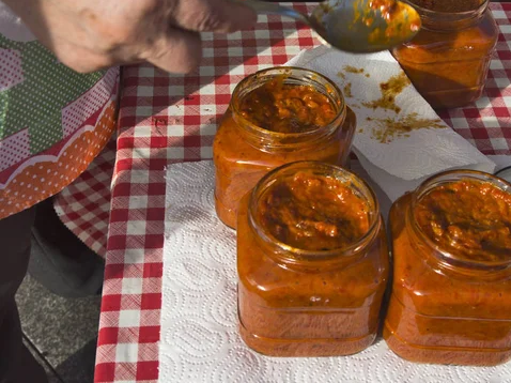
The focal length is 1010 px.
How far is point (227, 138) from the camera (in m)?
0.660
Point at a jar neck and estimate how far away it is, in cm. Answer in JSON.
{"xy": [462, 262], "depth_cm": 58.6}
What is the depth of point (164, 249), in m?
0.681
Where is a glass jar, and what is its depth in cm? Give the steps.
Position in the image: (310, 269)
Opposite edges: (308, 354), (312, 162)
Apparent size = √((312 - 308)² + (354 - 162)²) = 192 px
True size ≈ 11.5 cm
Depth = focal length · true size / apparent size = 1010 · 11.5 / 192 = 60.5 cm
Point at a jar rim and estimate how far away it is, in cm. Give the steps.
Position in the image: (318, 169)
Opposite edges: (249, 198), (380, 220)
Apparent size = √((380 - 249)² + (220 - 198)²) = 133 px
True size ≈ 8.1 cm
Depth = focal length · true size / apparent size = 1010 · 8.1 / 133 = 61.5 cm
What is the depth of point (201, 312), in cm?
64.6
